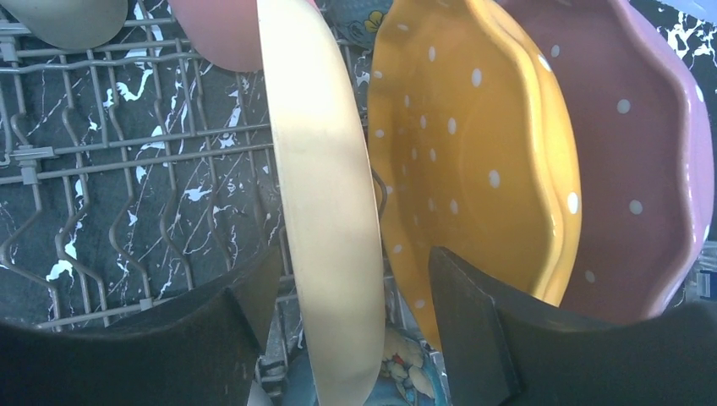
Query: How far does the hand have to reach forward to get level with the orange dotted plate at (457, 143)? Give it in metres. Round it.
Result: 0.06 m
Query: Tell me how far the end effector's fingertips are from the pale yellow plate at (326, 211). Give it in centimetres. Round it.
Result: 4 cm
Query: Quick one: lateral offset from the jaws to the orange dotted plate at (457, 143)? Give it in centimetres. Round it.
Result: right: 6 cm
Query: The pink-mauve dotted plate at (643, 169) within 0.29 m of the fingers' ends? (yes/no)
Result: yes
